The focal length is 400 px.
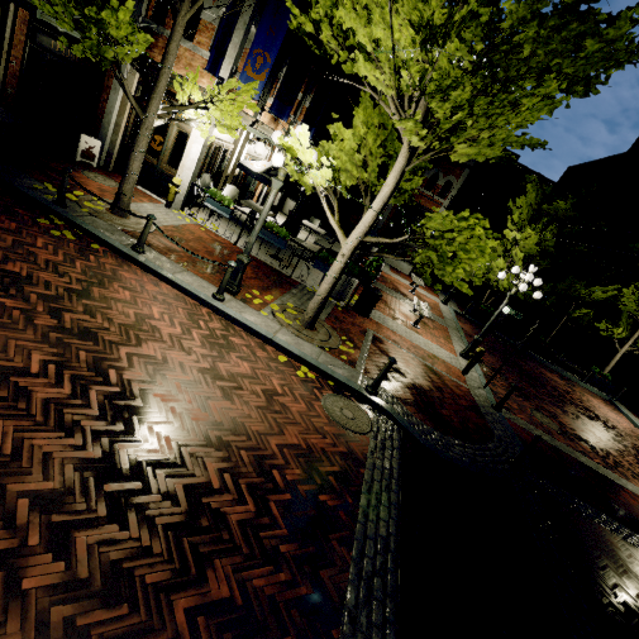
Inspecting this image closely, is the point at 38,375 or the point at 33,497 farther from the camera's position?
the point at 38,375

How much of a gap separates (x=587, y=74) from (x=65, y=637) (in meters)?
9.01

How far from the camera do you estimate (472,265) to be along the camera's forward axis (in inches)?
310

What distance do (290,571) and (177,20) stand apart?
1023 centimetres

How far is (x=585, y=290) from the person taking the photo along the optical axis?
859 inches

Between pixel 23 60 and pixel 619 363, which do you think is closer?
pixel 23 60

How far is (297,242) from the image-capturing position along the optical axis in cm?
1225

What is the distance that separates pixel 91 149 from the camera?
12.3 m

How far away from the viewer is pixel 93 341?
5.45m

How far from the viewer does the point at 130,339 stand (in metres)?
5.91

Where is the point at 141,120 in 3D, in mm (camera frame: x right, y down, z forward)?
(-4034, -4445, 9122)

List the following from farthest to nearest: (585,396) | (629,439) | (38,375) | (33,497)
(585,396), (629,439), (38,375), (33,497)

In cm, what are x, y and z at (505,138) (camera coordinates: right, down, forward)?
(308, -300, 711)

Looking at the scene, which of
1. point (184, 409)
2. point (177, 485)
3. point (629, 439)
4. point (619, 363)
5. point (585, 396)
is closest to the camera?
point (177, 485)

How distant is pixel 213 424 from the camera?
521cm

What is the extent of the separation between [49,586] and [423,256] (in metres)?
7.31

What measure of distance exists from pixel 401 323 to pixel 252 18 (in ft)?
32.7

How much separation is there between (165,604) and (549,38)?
26.6 feet

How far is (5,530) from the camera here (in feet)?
9.69

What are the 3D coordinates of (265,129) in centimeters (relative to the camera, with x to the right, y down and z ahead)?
(-214, -726, 1587)

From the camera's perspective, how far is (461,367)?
13.2m

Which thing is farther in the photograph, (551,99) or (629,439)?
(629,439)

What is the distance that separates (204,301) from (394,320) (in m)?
7.80
